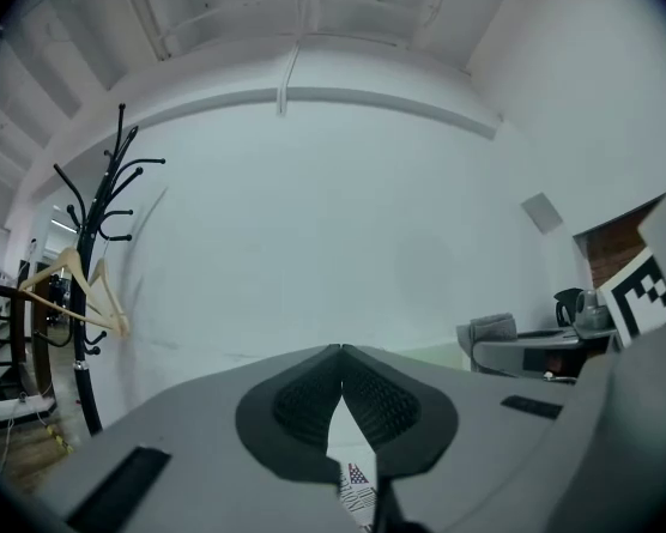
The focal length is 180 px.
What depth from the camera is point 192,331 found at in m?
0.47

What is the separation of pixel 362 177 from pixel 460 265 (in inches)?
18.81

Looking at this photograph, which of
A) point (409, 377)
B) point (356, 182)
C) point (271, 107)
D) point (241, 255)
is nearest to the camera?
point (409, 377)

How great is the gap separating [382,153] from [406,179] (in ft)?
0.48

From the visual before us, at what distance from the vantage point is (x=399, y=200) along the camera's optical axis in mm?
597

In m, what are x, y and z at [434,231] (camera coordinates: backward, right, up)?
(-0.583, 0.360, 0.121)

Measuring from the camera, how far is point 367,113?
0.69 meters

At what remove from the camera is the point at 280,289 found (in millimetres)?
514

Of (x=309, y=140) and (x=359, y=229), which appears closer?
(x=359, y=229)

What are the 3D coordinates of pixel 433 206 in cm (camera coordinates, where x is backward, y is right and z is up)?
(-60.5, 37.7, 22.3)

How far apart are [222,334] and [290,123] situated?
2.774 ft

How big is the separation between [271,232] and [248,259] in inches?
4.20

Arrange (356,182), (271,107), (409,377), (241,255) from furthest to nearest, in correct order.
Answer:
(271,107)
(356,182)
(241,255)
(409,377)

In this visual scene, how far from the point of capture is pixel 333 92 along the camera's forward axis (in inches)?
26.14

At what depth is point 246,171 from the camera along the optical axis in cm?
58.4

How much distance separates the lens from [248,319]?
0.49 m

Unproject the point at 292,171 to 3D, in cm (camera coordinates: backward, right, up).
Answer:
(-59.3, -14.6, 33.8)

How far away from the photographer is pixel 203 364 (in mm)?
455

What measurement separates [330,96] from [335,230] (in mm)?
734

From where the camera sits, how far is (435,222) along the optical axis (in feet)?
1.94

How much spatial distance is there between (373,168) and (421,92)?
0.69m

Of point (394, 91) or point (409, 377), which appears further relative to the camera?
point (394, 91)
